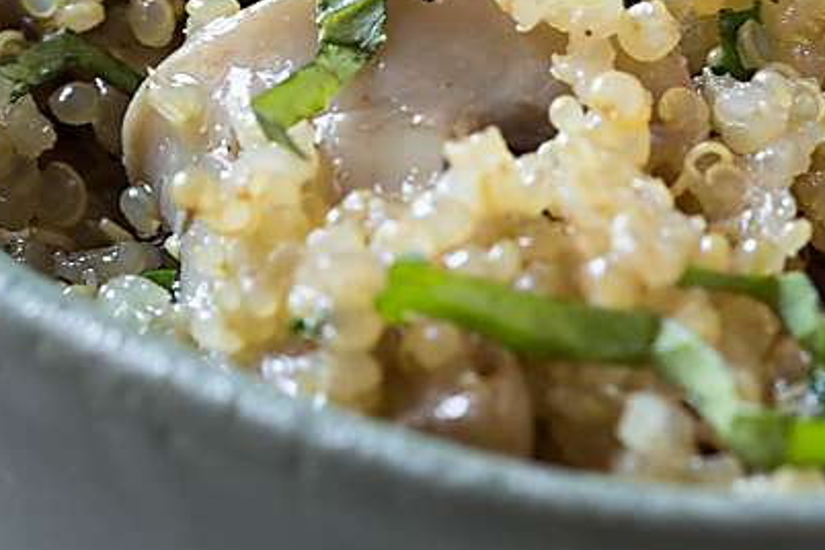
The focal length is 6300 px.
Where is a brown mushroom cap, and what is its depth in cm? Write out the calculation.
Position in the image: (372, 105)
Opposite edges: (128, 118), (551, 56)
Size in pixels = √((551 − 128)² + (118 − 56)²) = 428 px
Actual size ≈ 2.2 cm
Depth = focal length × actual size / size in pixels = 6300 × 2.2 / 428 = 32.4 cm
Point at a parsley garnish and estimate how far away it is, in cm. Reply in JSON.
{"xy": [663, 354], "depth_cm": 30.2}
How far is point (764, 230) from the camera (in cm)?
31.2
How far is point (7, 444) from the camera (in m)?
0.300
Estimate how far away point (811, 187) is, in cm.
31.8
